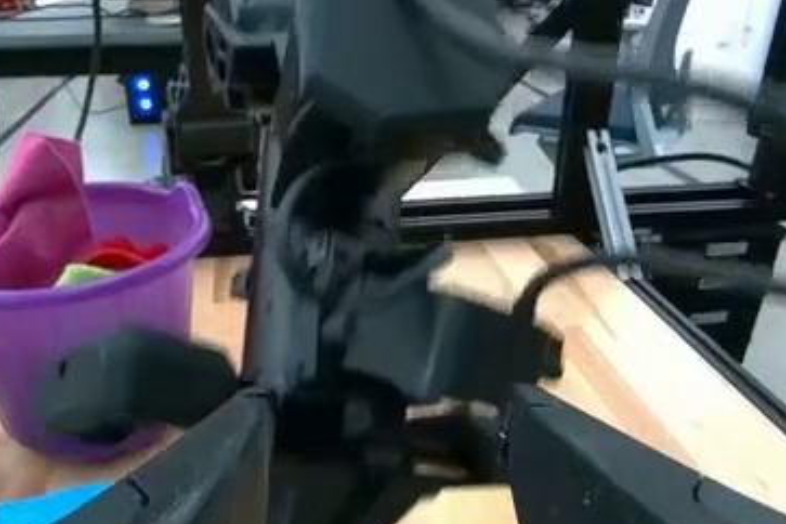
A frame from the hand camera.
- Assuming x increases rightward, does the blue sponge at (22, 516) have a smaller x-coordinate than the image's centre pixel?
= yes
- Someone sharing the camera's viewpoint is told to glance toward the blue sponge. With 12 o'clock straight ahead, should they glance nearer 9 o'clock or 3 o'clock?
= 9 o'clock
